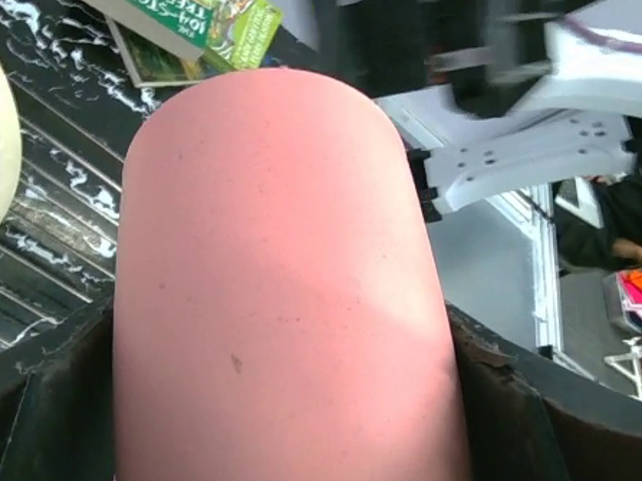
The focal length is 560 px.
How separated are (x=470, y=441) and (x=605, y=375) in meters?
3.066

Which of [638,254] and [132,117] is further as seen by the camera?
[638,254]

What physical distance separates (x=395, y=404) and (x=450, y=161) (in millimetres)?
531

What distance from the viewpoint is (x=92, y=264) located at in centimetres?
48.6

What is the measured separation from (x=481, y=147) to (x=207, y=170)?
524mm

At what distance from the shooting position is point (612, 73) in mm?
432

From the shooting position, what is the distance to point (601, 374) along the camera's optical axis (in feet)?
9.067

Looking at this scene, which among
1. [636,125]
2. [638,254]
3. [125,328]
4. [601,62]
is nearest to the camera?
[125,328]

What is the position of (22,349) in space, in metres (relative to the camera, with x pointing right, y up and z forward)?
(-0.053, -0.019, 0.097)

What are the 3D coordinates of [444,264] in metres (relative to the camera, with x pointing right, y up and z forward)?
(0.186, -0.037, 0.861)

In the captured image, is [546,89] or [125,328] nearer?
[125,328]

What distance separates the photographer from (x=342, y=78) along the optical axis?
0.899ft

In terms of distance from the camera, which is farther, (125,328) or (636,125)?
(636,125)

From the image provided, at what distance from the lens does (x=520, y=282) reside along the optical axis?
100.7 centimetres

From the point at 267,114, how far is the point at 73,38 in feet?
1.730

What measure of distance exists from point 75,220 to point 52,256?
0.133 feet

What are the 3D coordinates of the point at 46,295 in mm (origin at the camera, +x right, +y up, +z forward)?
(-227, -45, 451)

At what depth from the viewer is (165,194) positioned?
0.107 m

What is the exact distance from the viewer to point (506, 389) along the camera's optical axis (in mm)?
93

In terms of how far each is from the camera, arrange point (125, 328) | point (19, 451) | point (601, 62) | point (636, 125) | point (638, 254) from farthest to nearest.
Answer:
point (638, 254)
point (636, 125)
point (601, 62)
point (125, 328)
point (19, 451)

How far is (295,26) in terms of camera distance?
0.816 m

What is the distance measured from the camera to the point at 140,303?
0.327ft

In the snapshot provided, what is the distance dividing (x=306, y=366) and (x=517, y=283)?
974 millimetres
